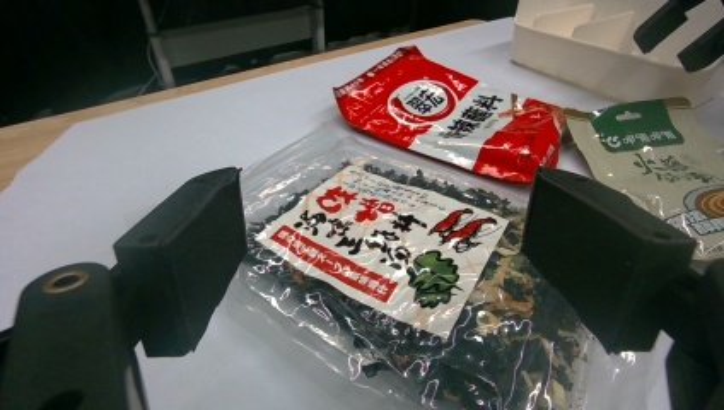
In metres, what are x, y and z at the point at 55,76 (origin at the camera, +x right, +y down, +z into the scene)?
(-1.381, -0.581, 1.663)

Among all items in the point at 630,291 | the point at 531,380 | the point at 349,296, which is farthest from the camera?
the point at 349,296

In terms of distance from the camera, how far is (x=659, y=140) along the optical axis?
32.1 centimetres

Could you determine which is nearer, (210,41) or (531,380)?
(531,380)

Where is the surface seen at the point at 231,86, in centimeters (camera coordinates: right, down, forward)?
(-15.0, -13.7, 43.0)

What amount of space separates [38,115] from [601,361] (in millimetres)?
2278

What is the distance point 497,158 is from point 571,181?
21.5cm

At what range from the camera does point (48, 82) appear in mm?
1662

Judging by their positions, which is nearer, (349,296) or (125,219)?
(349,296)

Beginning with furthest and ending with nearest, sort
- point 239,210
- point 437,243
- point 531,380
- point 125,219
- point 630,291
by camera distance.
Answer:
point 125,219, point 437,243, point 531,380, point 239,210, point 630,291

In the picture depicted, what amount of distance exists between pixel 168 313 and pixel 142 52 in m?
2.125

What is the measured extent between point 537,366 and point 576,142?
0.758 ft

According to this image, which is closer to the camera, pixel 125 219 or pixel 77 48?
pixel 125 219

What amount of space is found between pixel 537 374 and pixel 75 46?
85.65 inches

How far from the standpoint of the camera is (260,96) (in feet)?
1.346

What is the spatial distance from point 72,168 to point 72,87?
1.890 m

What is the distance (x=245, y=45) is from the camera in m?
1.736

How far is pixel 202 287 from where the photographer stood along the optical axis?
0.257 feet

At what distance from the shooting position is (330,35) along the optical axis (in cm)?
239.3

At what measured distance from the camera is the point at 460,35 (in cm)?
60.5

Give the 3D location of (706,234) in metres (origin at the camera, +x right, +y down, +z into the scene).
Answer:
(0.224, 0.020, 0.238)

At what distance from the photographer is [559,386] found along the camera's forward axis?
15.5 cm

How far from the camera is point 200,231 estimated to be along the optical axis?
77 millimetres
